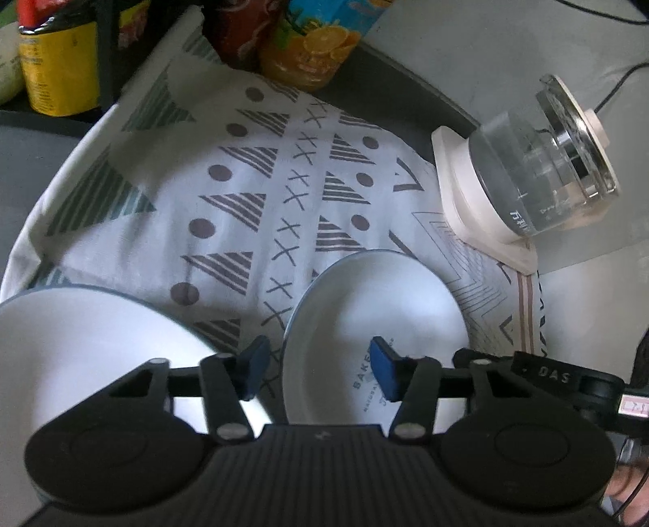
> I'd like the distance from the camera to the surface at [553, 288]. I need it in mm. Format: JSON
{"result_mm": 827}
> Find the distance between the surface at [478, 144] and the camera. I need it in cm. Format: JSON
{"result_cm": 28.2}
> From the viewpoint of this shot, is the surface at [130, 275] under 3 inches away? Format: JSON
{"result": false}
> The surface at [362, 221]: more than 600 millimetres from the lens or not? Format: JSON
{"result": false}
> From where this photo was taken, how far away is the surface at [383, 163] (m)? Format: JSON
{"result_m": 0.283}
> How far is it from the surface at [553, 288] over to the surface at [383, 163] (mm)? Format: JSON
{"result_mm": 936}
